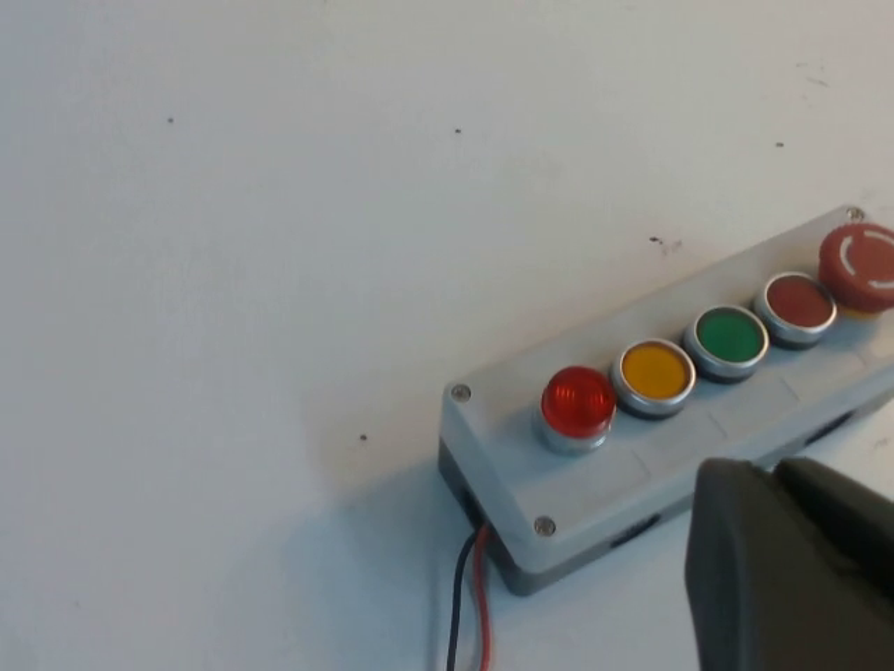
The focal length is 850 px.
Query: What's the camera depth reading for the button at (653, 373), in centimetres? Just the number.
Result: 29.2
Query: teleop here, will the button at (653, 373) fit between the pads at 1 cm open? Write 1 for yes and 0 for no.
Result: 0
